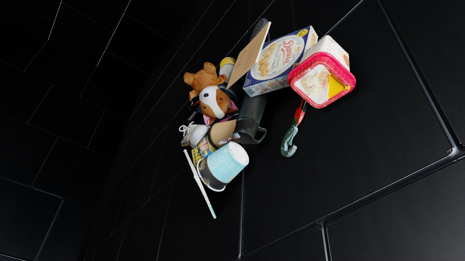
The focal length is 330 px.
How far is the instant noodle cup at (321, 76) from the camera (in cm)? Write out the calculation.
Edges: (346, 52), (301, 97)
Real size across the view: about 14.0 cm
Size in pixels = sqrt((346 - 301)^2 + (97 - 52)^2) = 64 px
Distance = focal length * real size / size in pixels = 330 * 14.0 / 64 = 72.2 cm
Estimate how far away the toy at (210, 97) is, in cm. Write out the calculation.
Edges: (203, 65), (227, 120)
Real size across the view: about 19.7 cm
Size in pixels = sqrt((227 - 203)^2 + (120 - 65)^2) = 60 px
Distance = focal length * real size / size in pixels = 330 * 19.7 / 60 = 108.3 cm
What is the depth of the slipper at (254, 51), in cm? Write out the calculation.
Edges: (270, 22), (238, 76)
Real size across the view: about 21.6 cm
Size in pixels = sqrt((270 - 238)^2 + (76 - 22)^2) = 63 px
Distance = focal length * real size / size in pixels = 330 * 21.6 / 63 = 113.1 cm
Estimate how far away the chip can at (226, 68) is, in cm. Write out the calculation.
Edges: (233, 58), (224, 82)
Real size across the view: about 9.5 cm
Size in pixels = sqrt((233 - 224)^2 + (82 - 58)^2) = 26 px
Distance = focal length * real size / size in pixels = 330 * 9.5 / 26 = 120.6 cm
